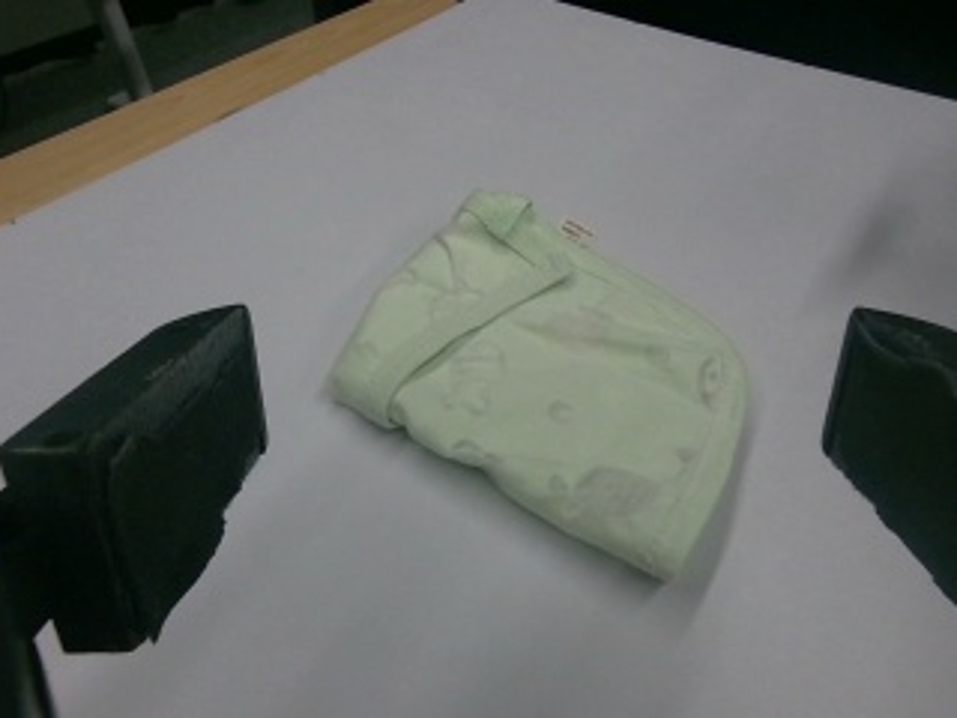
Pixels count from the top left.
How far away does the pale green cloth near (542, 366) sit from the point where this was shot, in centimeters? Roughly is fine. 23 cm.
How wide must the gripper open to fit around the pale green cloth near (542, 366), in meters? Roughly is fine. 0.14 m.
